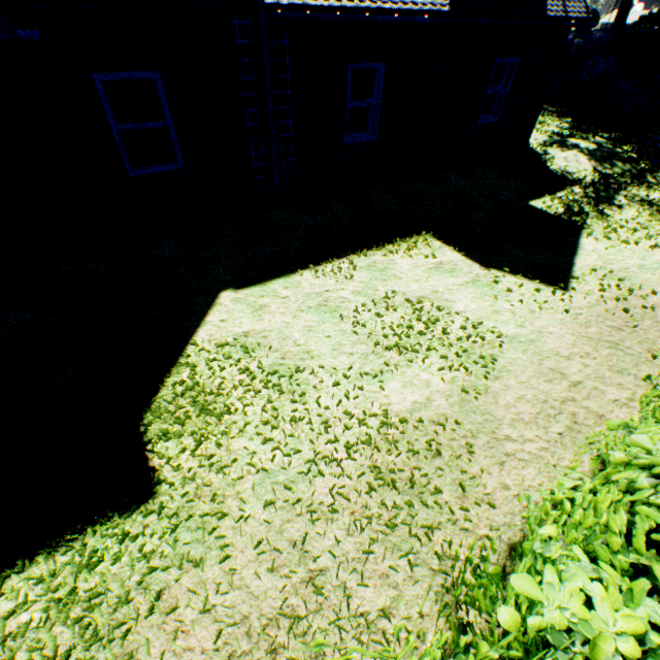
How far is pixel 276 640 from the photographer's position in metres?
2.51

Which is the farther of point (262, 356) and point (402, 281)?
point (402, 281)

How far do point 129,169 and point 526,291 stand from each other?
7.76 meters

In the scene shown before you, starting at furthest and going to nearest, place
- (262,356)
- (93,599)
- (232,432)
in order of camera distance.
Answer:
(262,356) → (232,432) → (93,599)

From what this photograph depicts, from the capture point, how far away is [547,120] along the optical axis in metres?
15.8

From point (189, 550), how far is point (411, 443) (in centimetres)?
238

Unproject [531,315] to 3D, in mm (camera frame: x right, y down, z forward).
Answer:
(3308, -245, 5414)

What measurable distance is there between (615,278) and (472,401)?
14.7 ft

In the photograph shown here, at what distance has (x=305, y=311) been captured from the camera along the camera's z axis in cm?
529

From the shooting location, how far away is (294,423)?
12.7 ft

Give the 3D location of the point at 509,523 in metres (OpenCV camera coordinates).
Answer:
(1.72, 1.85, 3.15)

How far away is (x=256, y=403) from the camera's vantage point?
401 cm

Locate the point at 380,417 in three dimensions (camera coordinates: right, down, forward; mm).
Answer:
(581, 1012, 3832)

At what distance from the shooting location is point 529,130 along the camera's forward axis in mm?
11883

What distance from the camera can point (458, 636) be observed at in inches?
91.4

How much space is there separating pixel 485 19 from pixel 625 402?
9.50 metres

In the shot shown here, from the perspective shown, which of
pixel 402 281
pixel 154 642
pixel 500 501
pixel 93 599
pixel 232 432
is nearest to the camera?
pixel 154 642

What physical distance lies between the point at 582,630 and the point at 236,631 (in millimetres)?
2553

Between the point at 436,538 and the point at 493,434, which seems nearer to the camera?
the point at 436,538

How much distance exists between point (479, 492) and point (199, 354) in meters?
3.75

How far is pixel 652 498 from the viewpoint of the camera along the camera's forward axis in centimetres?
137

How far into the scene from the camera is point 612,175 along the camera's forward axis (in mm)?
10031

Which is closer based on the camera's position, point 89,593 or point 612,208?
point 89,593
